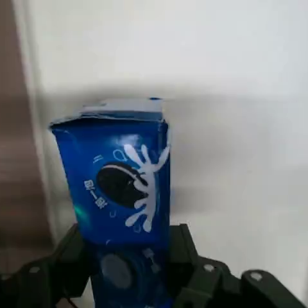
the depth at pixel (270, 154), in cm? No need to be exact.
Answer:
22 centimetres
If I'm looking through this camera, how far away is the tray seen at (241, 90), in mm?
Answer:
202 millimetres
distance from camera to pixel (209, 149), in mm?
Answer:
218 millimetres
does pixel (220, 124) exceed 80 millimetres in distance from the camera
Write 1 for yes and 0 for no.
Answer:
1
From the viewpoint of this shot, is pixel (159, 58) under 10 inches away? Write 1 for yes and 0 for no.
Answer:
1
